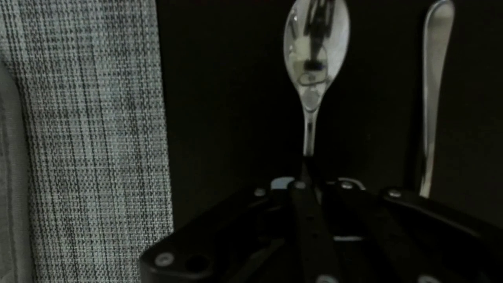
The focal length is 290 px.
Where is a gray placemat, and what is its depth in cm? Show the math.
Location: (79, 44)
Edges: (28, 144), (165, 132)
Size in pixels = √((165 - 28)² + (144 - 132)²) = 138 px
Physical size ≈ 8.5 cm
Distance = focal length · physical size / size in pixels = 290 · 8.5 / 138 = 17.9 cm
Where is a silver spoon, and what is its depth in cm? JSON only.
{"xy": [316, 26], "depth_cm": 14.3}
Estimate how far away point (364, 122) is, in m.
0.166
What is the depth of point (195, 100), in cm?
16.8
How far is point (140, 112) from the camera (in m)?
0.170
